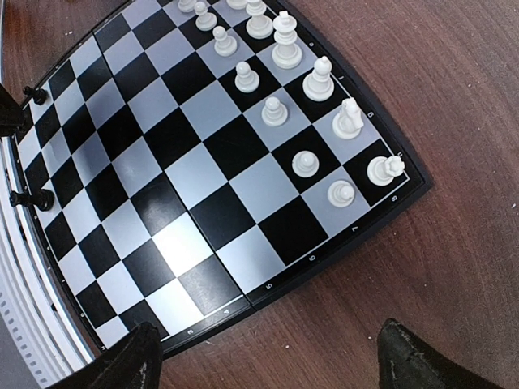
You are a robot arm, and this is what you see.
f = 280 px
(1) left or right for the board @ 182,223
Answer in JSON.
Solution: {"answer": "left"}
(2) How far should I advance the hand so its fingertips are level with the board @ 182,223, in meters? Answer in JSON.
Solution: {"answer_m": 0.085}
